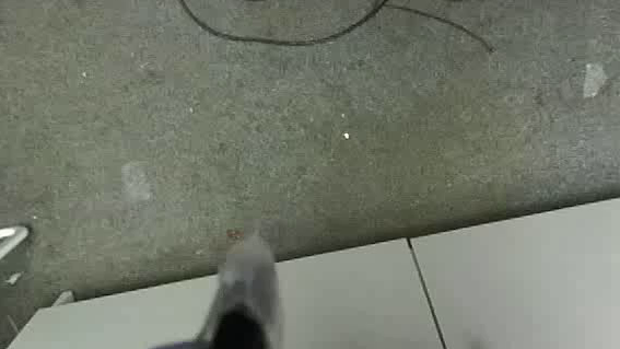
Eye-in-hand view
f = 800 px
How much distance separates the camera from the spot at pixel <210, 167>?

In this image, the depth of the spot at pixel <210, 167> is roughly 53.3 inches.

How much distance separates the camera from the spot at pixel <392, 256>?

In this image, the depth of the spot at pixel <392, 256> is roughly 47.4 inches.

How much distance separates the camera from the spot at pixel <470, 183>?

In this image, the depth of the spot at pixel <470, 183> is roughly 53.4 inches.

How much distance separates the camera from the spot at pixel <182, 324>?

In this image, the depth of the spot at pixel <182, 324> is roughly 43.6 inches.

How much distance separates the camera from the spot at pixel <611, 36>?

In this image, the depth of the spot at pixel <611, 36> is roughly 51.5 inches.

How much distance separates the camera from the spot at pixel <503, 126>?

In this image, the depth of the spot at pixel <503, 126> is roughly 52.7 inches.

